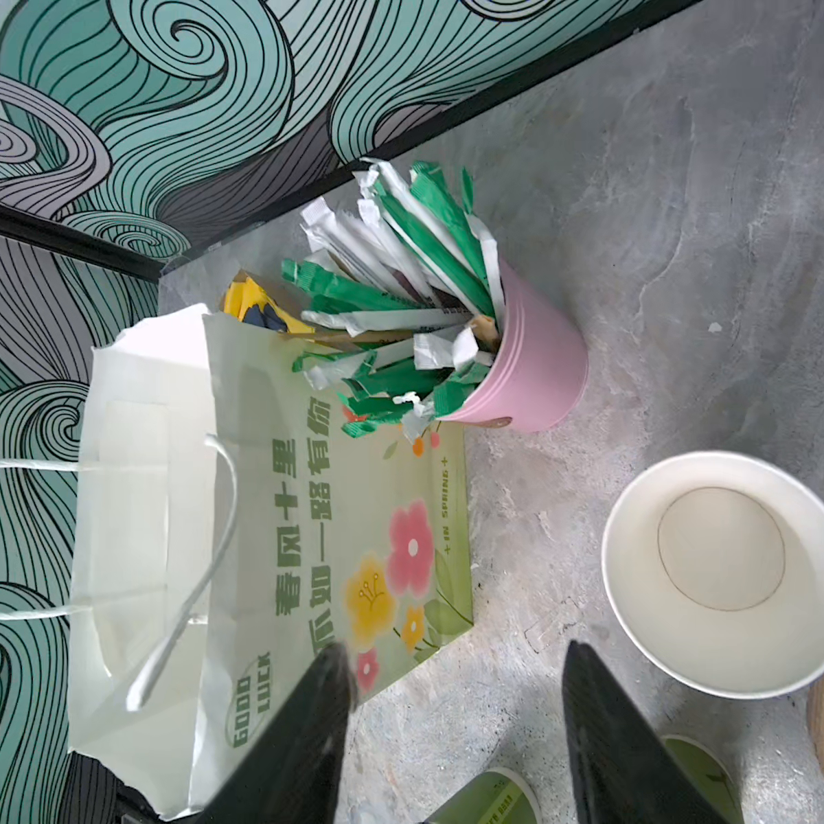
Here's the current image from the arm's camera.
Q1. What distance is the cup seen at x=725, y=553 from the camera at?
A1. Roughly 25.6 cm.

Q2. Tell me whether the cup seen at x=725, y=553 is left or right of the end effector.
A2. Right.

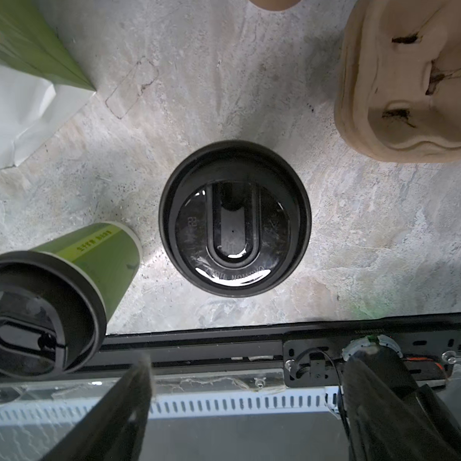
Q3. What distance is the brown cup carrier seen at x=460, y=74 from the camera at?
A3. Roughly 17.6 cm.

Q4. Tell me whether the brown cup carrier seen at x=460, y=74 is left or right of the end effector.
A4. Right.

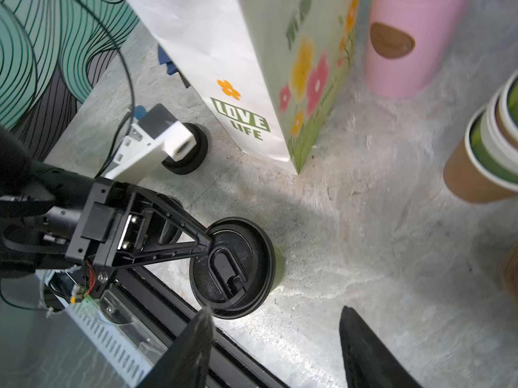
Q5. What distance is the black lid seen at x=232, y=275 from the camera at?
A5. Roughly 19.9 cm.

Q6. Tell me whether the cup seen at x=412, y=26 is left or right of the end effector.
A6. Right.

